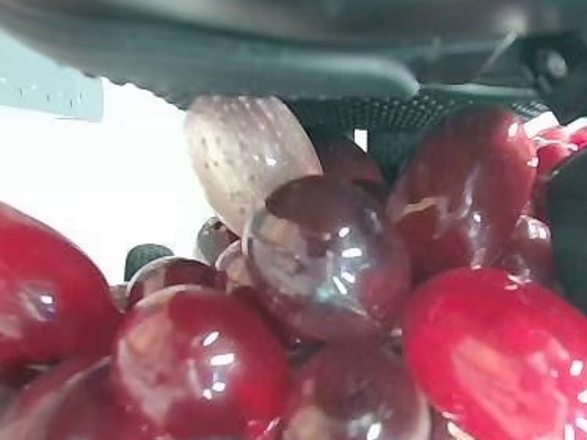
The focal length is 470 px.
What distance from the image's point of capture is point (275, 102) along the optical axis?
0.071 meters

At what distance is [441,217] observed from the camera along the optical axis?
0.063 meters

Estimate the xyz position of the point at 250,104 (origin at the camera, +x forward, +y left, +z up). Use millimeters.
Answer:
(69, 6, 16)

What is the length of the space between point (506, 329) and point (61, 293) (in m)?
0.057

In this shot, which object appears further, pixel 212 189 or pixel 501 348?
pixel 212 189

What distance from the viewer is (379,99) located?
75mm

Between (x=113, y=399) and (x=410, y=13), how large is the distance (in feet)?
0.178

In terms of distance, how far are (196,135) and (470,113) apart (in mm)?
39

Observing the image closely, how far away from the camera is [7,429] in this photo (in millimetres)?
58

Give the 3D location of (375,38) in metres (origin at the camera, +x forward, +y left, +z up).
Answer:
(0.043, -0.007, 0.016)

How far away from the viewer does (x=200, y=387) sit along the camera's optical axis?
5.5 cm

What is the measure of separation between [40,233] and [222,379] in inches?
1.44

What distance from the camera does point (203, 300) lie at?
0.199 feet

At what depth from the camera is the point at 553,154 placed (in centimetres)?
8.5

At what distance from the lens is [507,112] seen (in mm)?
66

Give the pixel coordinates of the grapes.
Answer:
(327, 286)

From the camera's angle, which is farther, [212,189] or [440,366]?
[212,189]
